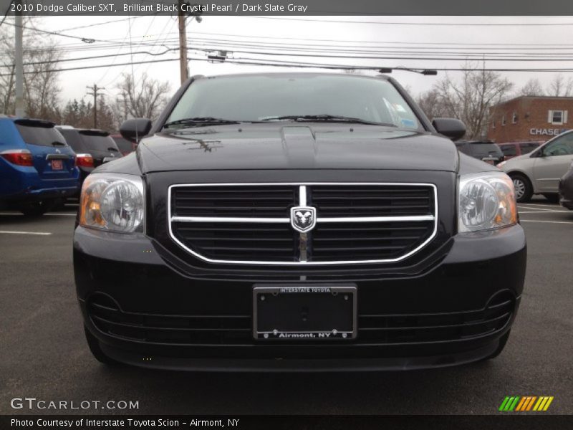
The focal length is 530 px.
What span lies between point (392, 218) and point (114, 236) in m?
1.09

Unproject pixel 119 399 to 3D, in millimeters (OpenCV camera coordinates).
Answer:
(-741, 818, 2355)

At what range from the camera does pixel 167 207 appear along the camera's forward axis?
206cm

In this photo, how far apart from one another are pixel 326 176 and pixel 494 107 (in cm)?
5620

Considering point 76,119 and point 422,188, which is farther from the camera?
point 76,119

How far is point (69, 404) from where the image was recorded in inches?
91.0

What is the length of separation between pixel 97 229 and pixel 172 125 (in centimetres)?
120

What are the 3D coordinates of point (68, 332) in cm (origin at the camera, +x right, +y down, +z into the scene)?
(-134, 72, 326)

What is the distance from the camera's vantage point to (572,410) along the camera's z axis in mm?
2266

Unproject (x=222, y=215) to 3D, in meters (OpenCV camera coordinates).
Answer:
(-0.25, 0.00, 2.04)

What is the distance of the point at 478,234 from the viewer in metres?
2.12

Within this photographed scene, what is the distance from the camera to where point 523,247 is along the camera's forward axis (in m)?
2.17

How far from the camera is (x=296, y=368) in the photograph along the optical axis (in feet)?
6.57

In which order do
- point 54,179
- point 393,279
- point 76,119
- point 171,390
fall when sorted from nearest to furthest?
1. point 393,279
2. point 171,390
3. point 54,179
4. point 76,119

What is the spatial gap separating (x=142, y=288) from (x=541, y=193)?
12055 mm

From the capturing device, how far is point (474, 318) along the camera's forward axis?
2041 millimetres

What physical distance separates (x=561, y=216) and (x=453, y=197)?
8.77 m

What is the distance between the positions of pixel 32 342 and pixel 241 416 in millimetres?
1535

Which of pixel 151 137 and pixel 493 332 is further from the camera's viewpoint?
pixel 151 137

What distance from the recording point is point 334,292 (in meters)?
1.94

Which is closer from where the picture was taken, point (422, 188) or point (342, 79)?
point (422, 188)

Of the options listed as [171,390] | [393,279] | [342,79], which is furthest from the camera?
[342,79]

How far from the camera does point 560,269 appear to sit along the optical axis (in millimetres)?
5051
